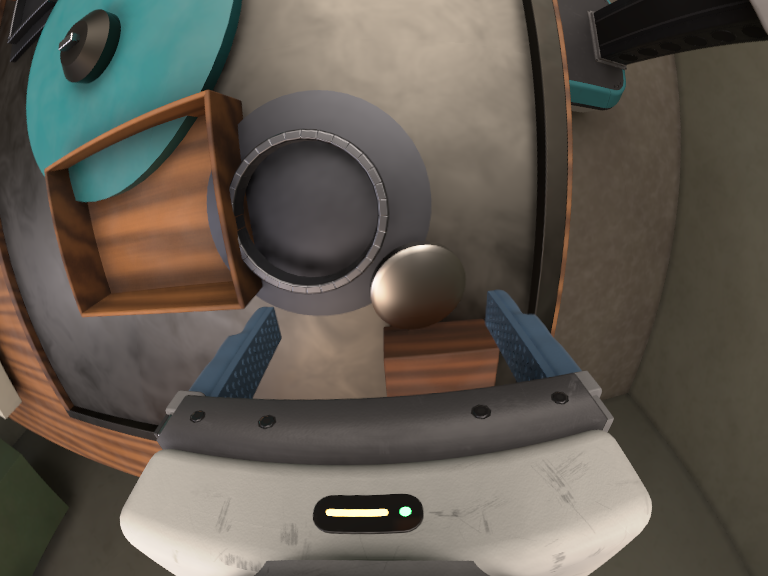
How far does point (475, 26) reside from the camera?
197 mm

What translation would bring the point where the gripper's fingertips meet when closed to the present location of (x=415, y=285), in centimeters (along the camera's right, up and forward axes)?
(2.8, 1.7, 10.3)

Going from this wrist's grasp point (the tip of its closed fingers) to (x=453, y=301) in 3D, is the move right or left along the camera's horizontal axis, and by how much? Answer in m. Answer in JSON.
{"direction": "right", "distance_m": 0.065}

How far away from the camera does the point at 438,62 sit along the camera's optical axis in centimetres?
21.3

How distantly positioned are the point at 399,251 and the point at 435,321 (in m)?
0.082

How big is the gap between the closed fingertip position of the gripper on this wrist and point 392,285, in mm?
101

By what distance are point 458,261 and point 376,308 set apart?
81 millimetres

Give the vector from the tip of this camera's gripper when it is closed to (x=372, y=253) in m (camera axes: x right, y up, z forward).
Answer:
(-0.007, 0.040, 0.070)

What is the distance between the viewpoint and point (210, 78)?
0.650ft

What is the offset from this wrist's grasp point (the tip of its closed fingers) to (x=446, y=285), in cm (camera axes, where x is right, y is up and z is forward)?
(5.6, 1.7, 10.9)

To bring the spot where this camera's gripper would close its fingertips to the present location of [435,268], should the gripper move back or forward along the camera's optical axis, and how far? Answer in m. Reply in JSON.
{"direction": "forward", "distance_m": 0.098}

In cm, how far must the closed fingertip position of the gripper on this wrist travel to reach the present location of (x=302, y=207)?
13.3

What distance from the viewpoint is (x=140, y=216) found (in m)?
0.255

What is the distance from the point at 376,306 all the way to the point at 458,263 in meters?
0.079

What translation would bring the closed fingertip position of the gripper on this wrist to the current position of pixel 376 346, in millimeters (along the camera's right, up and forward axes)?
(-6, -45, 153)

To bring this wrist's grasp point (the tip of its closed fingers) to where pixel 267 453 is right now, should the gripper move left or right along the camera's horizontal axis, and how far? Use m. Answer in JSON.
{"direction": "left", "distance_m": 0.023}

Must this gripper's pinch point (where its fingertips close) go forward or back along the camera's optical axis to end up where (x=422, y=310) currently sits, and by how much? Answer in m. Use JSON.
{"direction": "forward", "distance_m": 0.119}

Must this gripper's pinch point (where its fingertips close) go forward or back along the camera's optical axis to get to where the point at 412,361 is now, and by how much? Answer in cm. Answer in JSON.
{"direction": "forward", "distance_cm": 9.5}

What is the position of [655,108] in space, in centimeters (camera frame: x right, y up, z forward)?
(119.2, 78.8, 86.6)

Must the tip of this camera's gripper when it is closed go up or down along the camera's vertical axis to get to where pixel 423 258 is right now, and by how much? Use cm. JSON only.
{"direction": "up", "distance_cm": 3.8}
